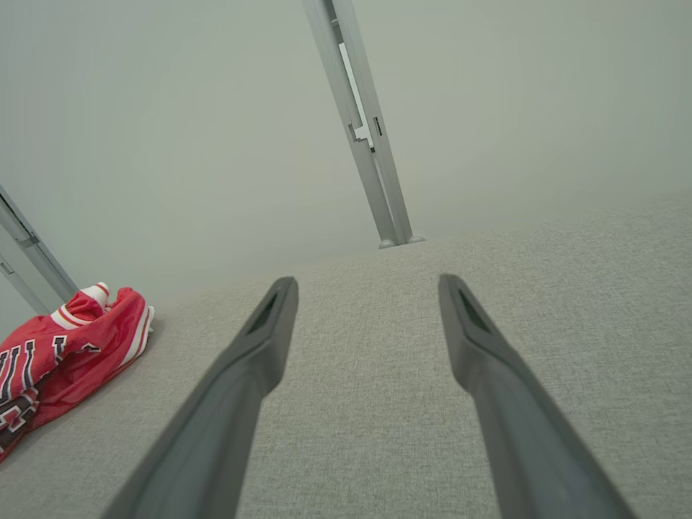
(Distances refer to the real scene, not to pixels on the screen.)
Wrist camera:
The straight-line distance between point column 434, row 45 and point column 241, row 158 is 18 in.
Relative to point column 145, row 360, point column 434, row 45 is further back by 7 in.
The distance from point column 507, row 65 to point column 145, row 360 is 28 in.
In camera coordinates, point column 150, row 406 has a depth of 14 in.
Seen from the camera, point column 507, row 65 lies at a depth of 23 in.
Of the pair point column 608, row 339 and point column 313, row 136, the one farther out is point column 313, row 136.
